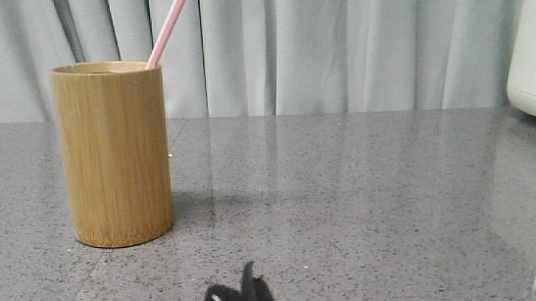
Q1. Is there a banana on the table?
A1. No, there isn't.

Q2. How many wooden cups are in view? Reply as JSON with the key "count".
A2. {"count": 1}

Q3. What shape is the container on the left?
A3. A cylinder

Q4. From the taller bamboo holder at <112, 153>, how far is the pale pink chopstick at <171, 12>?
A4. 0.110m.

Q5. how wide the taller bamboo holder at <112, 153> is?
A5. 0.076m.

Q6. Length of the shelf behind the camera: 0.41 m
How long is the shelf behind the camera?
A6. 0.41 m

